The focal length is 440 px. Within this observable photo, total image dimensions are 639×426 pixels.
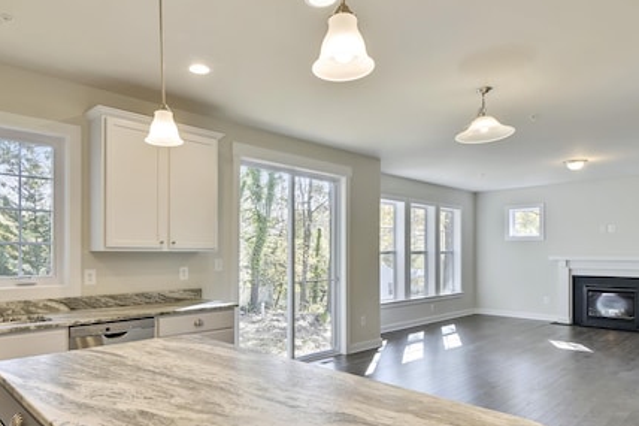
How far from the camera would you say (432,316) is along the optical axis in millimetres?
7962

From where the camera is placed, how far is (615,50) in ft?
9.61

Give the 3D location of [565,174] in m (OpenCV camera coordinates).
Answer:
(3.83, -0.57, 7.36)

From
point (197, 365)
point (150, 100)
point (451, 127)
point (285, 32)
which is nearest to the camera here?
point (197, 365)

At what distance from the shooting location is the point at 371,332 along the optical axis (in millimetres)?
5644

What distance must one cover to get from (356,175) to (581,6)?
3.32m

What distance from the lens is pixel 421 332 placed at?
6.88 meters

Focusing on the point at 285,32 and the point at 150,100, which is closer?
the point at 285,32

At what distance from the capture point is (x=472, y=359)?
5242 mm

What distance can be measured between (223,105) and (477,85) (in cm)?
197

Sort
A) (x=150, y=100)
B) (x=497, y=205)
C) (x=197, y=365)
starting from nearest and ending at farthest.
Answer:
1. (x=197, y=365)
2. (x=150, y=100)
3. (x=497, y=205)

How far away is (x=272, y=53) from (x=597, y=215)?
726 cm

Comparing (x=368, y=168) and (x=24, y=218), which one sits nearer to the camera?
(x=24, y=218)

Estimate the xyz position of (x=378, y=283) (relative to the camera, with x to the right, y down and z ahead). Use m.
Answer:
(0.76, 0.94, 5.80)

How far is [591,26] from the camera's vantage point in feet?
8.61

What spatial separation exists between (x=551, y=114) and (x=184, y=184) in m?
3.27

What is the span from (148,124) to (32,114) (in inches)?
30.0

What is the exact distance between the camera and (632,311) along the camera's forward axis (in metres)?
7.39

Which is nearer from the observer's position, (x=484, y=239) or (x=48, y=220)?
(x=48, y=220)

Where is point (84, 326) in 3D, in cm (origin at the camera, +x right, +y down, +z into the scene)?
(-144, 70, 255)

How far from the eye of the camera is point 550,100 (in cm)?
383

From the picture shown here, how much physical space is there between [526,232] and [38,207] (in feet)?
27.3

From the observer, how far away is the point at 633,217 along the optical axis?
25.0 ft
